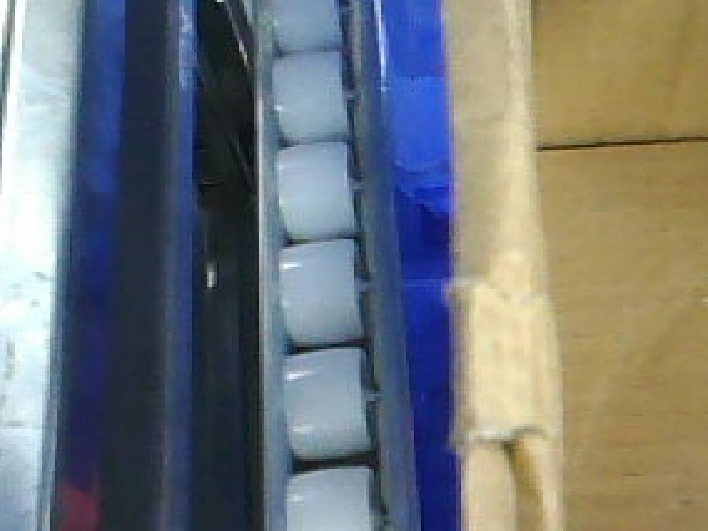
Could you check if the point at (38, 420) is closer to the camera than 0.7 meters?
Yes.
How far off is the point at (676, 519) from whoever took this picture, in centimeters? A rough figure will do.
29 centimeters.
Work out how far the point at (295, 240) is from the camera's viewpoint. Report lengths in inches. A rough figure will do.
15 inches.
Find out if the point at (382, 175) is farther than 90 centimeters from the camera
No.
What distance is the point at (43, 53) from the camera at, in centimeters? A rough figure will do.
41 centimeters.
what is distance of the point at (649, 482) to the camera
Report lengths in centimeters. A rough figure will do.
30 centimeters.
